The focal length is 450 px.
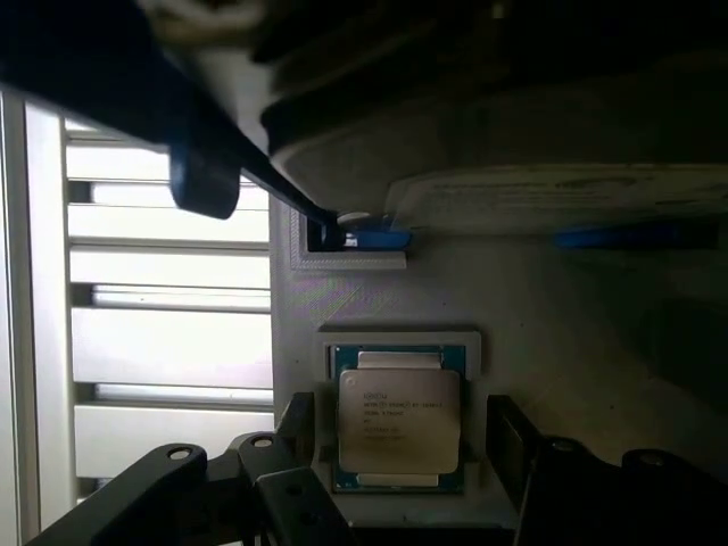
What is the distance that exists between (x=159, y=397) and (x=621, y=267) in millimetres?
184

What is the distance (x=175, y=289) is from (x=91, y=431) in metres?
0.068

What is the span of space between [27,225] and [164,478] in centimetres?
14.3

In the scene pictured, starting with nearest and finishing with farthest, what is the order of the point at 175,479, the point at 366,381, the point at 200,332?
the point at 175,479 → the point at 366,381 → the point at 200,332

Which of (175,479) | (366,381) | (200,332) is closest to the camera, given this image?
(175,479)

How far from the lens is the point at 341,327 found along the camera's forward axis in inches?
6.44

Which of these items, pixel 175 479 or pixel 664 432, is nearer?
pixel 175 479

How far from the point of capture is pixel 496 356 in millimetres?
164

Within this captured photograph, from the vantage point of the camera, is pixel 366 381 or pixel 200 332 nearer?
pixel 366 381

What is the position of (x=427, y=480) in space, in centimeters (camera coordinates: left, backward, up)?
(-2.3, -15.7, -7.1)

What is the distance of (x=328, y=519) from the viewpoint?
7.1cm

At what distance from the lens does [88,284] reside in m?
0.176

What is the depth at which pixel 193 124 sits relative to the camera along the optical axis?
33 millimetres

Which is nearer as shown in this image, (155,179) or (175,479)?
(175,479)

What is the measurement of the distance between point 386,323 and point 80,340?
122 mm

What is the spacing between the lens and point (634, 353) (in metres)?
0.163

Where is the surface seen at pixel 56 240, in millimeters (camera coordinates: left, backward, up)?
(119, -172, 15)

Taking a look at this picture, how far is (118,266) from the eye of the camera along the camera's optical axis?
0.570 feet

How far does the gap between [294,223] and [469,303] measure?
0.073 meters

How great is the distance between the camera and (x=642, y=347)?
0.163m

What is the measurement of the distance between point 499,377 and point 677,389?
0.215 ft

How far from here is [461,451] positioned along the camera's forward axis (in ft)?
0.530

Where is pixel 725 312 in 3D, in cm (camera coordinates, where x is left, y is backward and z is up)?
(-13.1, -16.0, -1.2)
